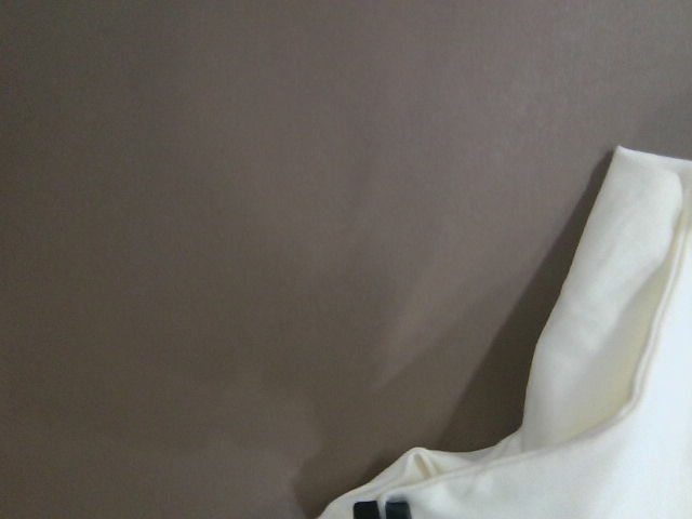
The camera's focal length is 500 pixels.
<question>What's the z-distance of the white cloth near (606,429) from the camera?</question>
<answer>Around 18.3 centimeters.</answer>
